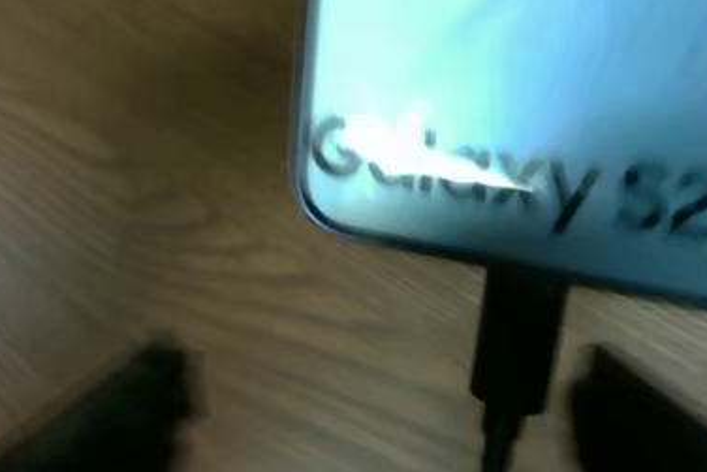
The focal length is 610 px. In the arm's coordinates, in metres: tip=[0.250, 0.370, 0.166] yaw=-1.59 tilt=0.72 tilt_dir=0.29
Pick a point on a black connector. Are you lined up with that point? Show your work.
Black connector: at (529, 322)
Spot straight below the gripper: (499, 332)
Gap right in the picture ≈ 0.022 m
Gap up in the picture ≈ 0.007 m
Picture right, in the arm's axes = (cos(yaw), sin(yaw)) = (cos(-1.59), sin(-1.59)) = (-0.019, -1.000)
Picture up, in the arm's axes = (-sin(yaw), cos(yaw)) = (1.000, -0.019)
Move = gap right * picture right + gap up * picture up = 0.022 * (-0.019, -1.000) + 0.007 * (1.000, -0.019) = (0.007, -0.022) m
Goal = tip + move = (0.250, 0.370) + (0.007, -0.022) = (0.257, 0.348) m
Distance to move = sqrt(0.007^2 + (-0.022)^2) = 0.023 m
Lined up (within 0.02 m)? 0.023 >= 0.02, so no
